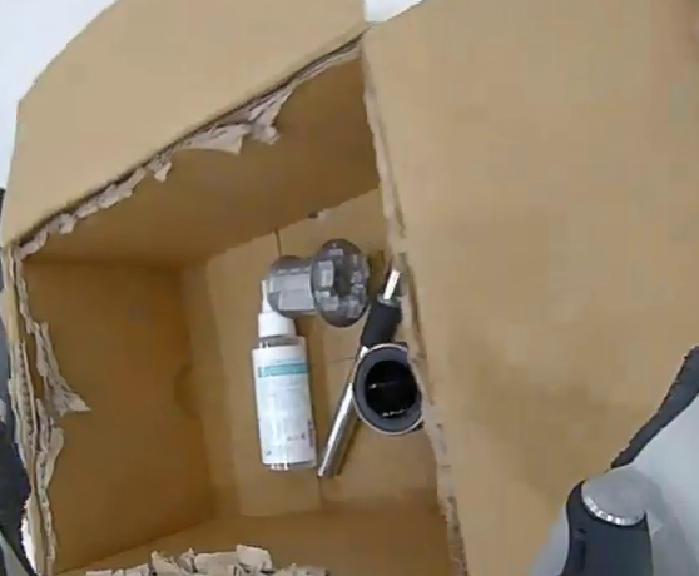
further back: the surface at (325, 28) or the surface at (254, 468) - The surface at (254, 468)
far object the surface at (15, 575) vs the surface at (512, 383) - The surface at (512, 383)
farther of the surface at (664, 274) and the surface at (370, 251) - The surface at (370, 251)
